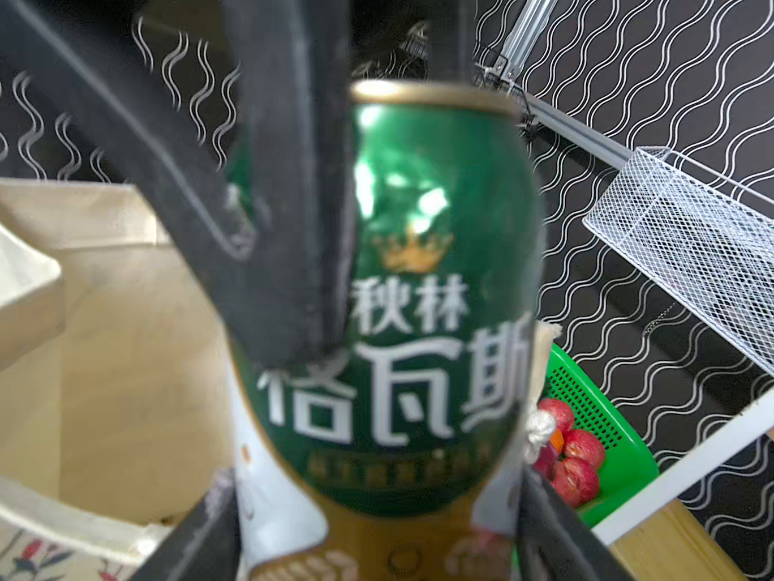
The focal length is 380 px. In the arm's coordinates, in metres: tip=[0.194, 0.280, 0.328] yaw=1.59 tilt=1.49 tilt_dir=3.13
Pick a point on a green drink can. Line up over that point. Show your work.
Green drink can: at (380, 439)
Spot straight below the gripper: (373, 489)
Gap right in the image ≈ -0.014 m
Gap up in the image ≈ -0.014 m, after correcting for the viewing angle (in raw pixels, the point is above the landing spot)
Image right, in the arm's axes = (cos(yaw), sin(yaw)) = (cos(1.59), sin(1.59)) = (-0.019, 1.000)
Image up, in the arm's axes = (-sin(yaw), cos(yaw)) = (-1.000, -0.019)
Move = gap right * image right + gap up * image up = -0.014 * (-0.019, 1.000) + (-0.014) * (-1.000, -0.019) = (0.014, -0.014) m
Goal = tip + move = (0.194, 0.280) + (0.014, -0.014) = (0.208, 0.266) m
Length of the move = sqrt(0.014^2 + (-0.014)^2) = 0.01980 m
Already lined up (within 0.02 m)? 0.01980 < 0.02, so yes
